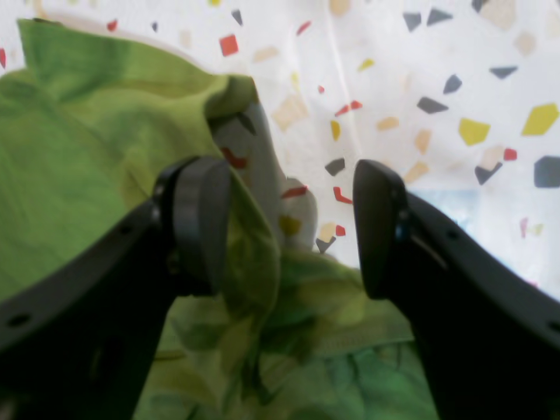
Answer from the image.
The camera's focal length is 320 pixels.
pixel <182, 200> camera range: 3.3 in
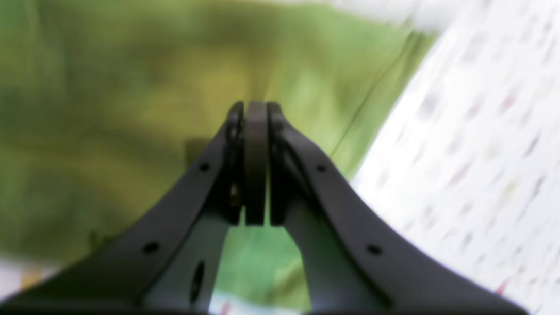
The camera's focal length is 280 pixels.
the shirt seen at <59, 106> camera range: 5.5 in
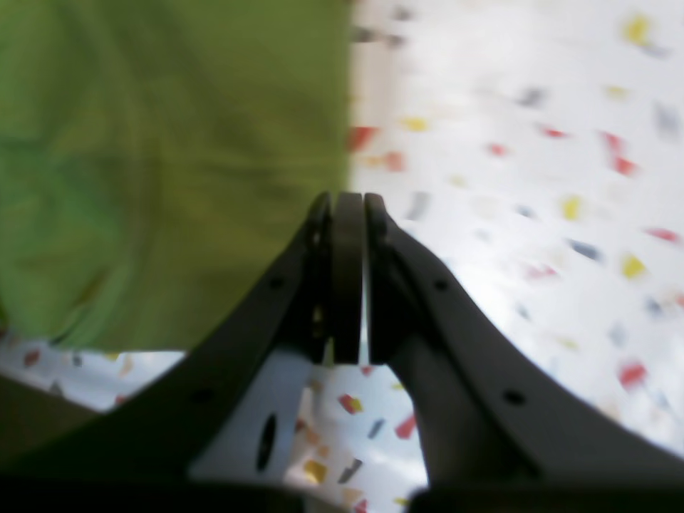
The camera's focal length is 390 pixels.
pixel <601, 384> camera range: 7.1 in
